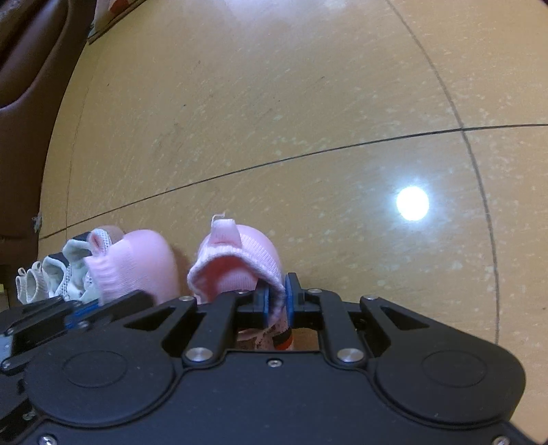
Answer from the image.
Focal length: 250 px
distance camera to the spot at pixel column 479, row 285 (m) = 0.15
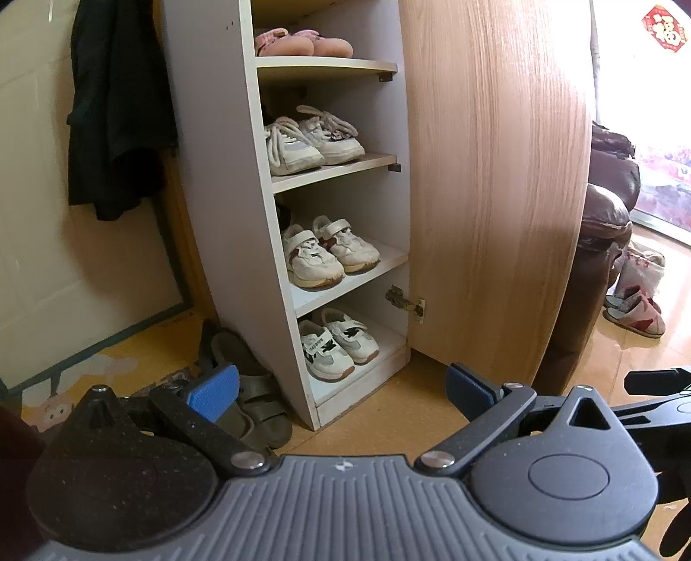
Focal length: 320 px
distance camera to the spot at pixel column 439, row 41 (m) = 0.37
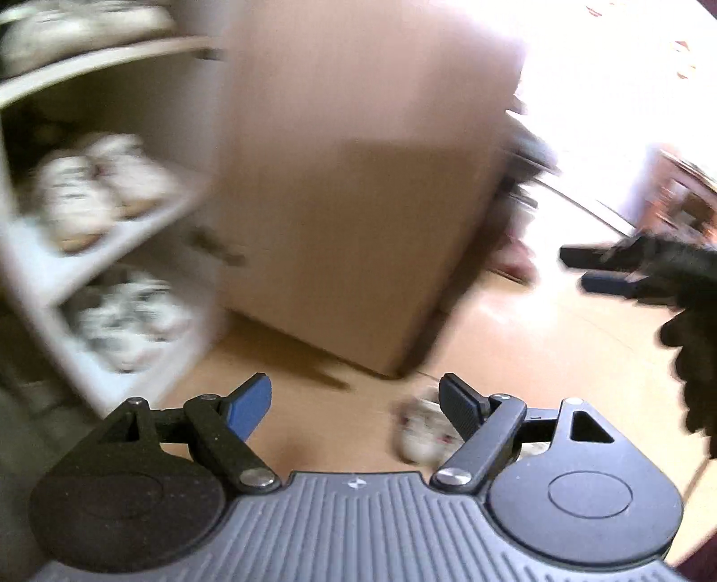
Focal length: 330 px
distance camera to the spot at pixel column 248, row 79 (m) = 0.28
